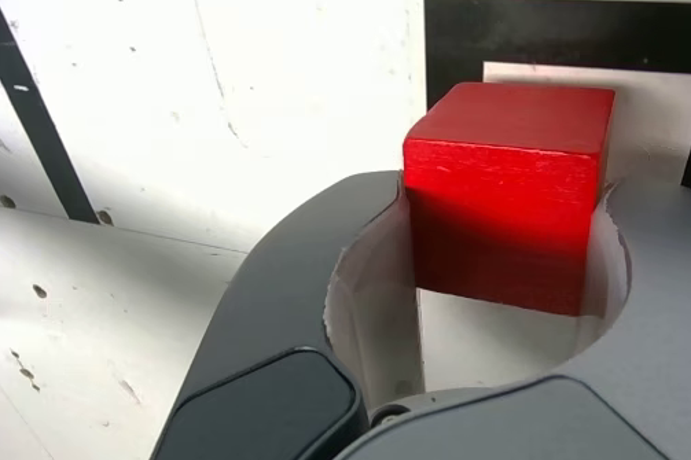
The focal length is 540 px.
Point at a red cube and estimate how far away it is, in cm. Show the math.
Position in the image: (504, 158)
Edge pixels: (405, 175), (595, 203)
Size in the image = sqrt((595 - 405)**2 + (203 - 175)**2) = 192 px
Actual size ~ 3.9 cm
Depth = focal length * actual size / size in the image = 540 * 3.9 / 192 = 11.0 cm
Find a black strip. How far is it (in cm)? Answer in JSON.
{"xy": [19, 78], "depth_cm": 22.2}
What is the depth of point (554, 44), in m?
0.149
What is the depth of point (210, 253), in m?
0.247
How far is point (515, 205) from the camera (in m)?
0.109
